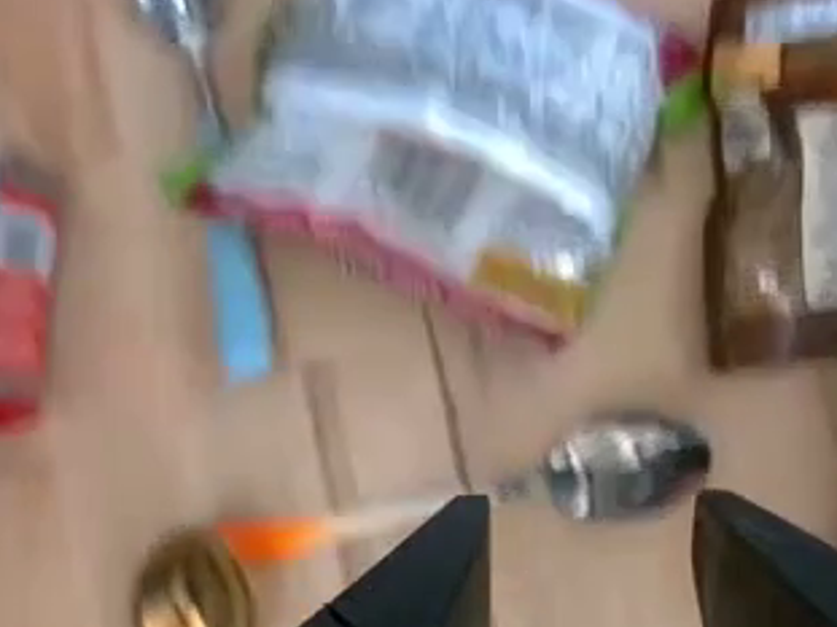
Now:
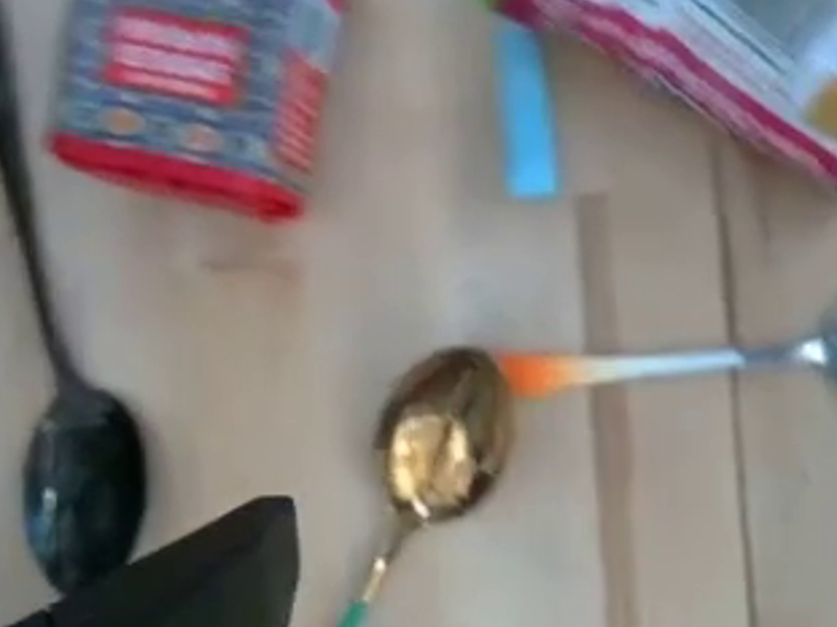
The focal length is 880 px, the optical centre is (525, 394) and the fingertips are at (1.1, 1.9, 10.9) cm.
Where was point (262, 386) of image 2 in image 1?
[21, 585]
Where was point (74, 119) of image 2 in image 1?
out of view
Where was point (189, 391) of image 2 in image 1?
out of view
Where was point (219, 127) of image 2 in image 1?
out of view
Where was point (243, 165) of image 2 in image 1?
out of view
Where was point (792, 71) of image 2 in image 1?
[450, 244]
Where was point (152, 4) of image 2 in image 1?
out of view
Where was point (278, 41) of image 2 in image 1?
out of view
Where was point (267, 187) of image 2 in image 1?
out of view
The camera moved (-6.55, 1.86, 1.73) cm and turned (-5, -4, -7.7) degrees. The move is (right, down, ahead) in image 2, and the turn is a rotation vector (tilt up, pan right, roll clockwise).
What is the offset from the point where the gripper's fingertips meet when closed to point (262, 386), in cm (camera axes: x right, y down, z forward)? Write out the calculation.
Same point in image 1: (21, 585)
Lens distortion: small
With the camera's turn undone = (21, 585) rotated by (5, 4, 7.7) degrees = (90, 439)
Parallax in x = 90 - 262 = -172 px
Pixels from centre = 90 - 525 = -435 px
Depth = (focal length * move right - pixels from centre * move ahead) / parallax = (880 * (-6.55) - (-435) * 1.73) / (-172) = (-5764 - (-752.55)) / (-172) = -5011.45 / (-172) = 29.1 cm
Right of the camera = (x - centre x) * depth / focal length = (262 - 525) * 29.1 / 880 = -8.7 cm
Down from the camera = (y - centre y) * depth / focal length = (386 - 394) * 29.1 / 880 = -0.3 cm
From the fingertips = (right, down, depth) - fingertips = (-8.7, -0.3, 29.1) - (1.1, 1.9, 10.9) = (-9.8, -2.2, 18.2) cm
If I closed now, would that point be between the fingertips? no
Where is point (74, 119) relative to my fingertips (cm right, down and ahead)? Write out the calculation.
Same point in image 1: out of view, so can't triangulate
Estimated depth ~ 23.7 cm
Right of the camera ~ -12.3 cm
Down from the camera ~ -7.5 cm
From the fingertips = (right, down, depth) - fingertips = (-12.3, -7.5, 23.7) - (1.1, 1.9, 10.9) = (-13.4, -9.4, 12.8) cm
If I closed now, would that point be between the fingertips? no
